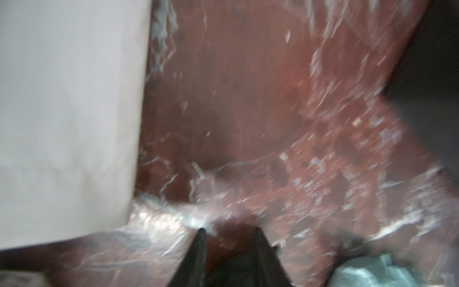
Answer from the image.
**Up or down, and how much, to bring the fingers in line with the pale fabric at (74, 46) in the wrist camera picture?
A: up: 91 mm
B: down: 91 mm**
A

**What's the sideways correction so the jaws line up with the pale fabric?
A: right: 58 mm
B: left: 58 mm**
B

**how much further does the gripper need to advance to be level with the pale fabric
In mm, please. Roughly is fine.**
7 mm

